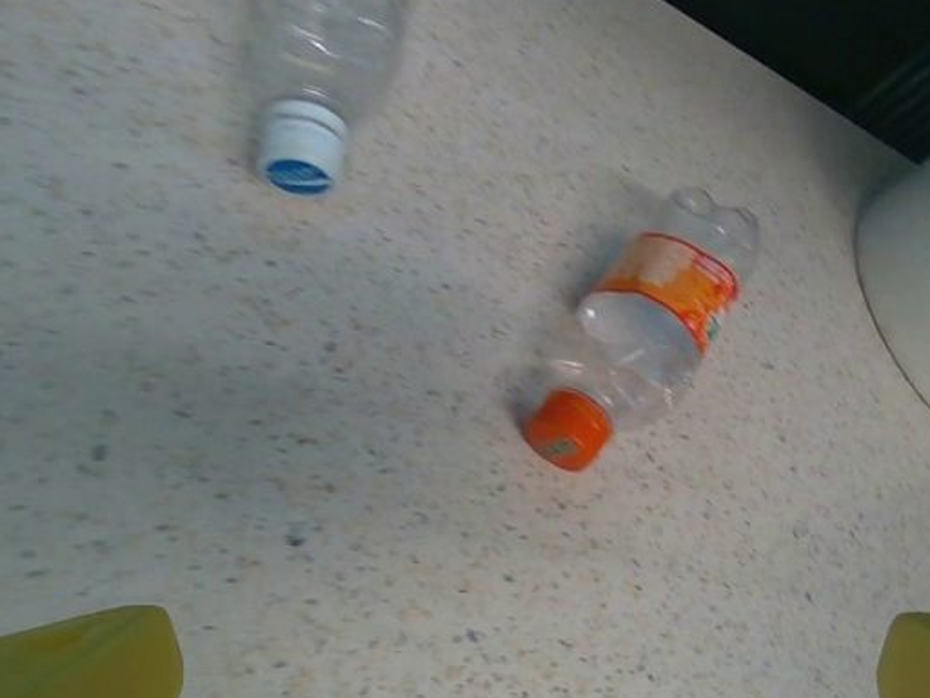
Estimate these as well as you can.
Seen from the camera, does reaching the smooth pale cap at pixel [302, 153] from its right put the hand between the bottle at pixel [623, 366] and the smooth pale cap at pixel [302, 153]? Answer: yes
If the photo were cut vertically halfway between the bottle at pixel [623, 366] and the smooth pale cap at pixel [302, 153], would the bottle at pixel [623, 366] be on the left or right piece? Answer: right
